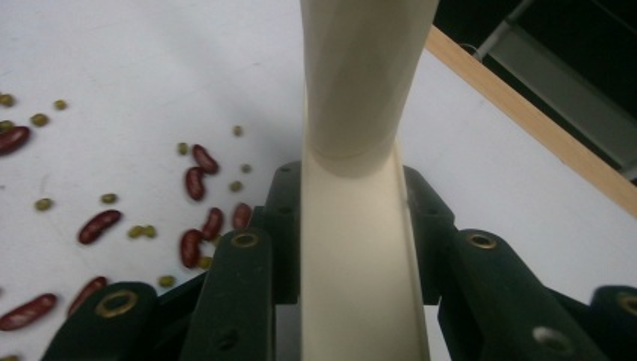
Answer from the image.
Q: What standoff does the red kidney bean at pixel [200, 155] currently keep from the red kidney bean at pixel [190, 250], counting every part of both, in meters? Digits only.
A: 0.03
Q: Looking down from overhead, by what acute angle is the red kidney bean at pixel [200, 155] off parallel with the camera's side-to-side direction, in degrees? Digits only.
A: 42
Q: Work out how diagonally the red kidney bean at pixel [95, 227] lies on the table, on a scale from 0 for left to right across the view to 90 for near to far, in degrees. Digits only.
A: 61
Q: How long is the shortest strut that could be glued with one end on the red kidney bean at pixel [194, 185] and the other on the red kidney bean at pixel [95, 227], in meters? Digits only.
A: 0.03
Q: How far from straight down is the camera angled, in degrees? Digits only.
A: 38
